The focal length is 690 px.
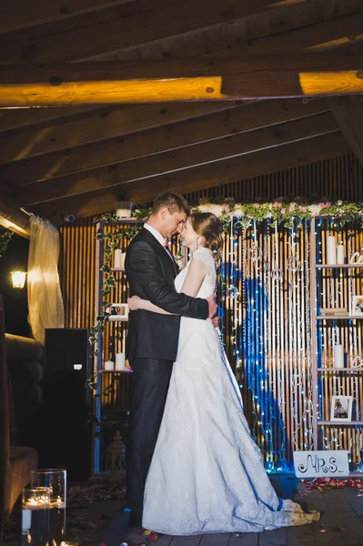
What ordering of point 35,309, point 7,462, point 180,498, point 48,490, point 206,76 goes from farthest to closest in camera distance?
point 35,309
point 206,76
point 180,498
point 7,462
point 48,490

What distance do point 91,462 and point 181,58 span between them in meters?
4.12

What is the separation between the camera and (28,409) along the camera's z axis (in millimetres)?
6879

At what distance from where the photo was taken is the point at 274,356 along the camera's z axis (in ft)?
25.2

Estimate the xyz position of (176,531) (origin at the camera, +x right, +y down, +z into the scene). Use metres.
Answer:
(-0.02, 1.39, 3.70)

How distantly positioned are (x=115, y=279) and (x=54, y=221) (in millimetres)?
985

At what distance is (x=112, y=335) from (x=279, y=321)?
1912 millimetres

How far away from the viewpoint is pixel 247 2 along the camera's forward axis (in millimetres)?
4906

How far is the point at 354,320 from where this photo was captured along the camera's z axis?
7.68 meters

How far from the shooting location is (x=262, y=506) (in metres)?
3.87

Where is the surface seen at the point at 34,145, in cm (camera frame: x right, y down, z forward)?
(-133, -115, 622)

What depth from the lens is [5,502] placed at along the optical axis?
2740 mm

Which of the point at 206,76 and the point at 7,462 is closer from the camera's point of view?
the point at 7,462

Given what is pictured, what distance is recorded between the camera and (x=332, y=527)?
13.3 ft

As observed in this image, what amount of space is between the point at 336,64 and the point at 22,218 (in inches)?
152

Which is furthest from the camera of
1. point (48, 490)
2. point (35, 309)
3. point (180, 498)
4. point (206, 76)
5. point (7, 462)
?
point (35, 309)

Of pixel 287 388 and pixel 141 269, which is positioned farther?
pixel 287 388

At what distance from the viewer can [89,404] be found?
7027 millimetres

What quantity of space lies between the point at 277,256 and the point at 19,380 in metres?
3.16

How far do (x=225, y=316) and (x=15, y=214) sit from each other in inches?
102

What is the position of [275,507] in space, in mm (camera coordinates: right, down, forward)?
(547, 1368, 4027)

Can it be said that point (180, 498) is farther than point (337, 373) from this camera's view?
No

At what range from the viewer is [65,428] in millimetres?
6461
